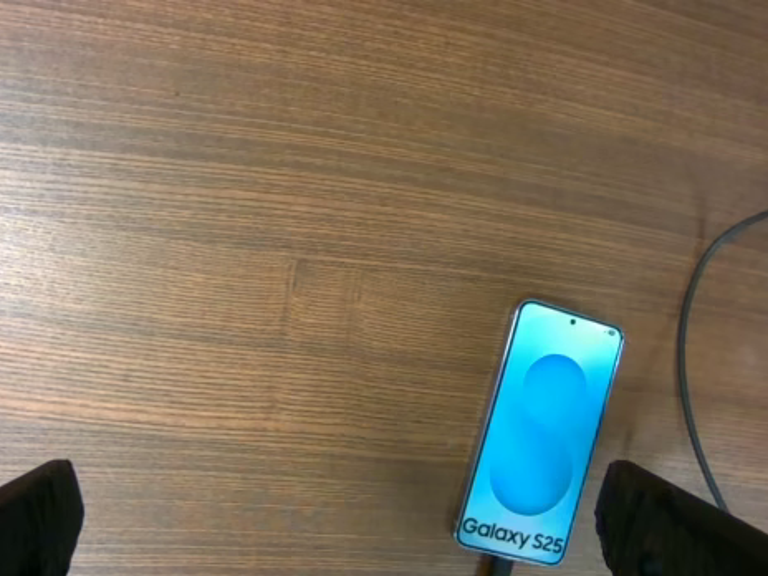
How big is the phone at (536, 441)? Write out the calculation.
Actual size ≈ 14.5 cm
Opposite edges: (505, 556), (572, 314)
Size in pixels = sqrt((572 - 505)^2 + (556 - 314)^2) = 251 px
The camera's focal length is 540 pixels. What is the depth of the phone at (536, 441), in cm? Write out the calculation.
Depth = focal length * actual size / size in pixels = 540 * 14.5 / 251 = 31.2 cm
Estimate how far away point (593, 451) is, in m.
0.33
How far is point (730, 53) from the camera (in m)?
0.34
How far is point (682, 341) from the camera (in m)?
0.34
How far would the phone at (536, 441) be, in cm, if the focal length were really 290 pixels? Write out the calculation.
Depth = focal length * actual size / size in pixels = 290 * 14.5 / 251 = 16.8 cm
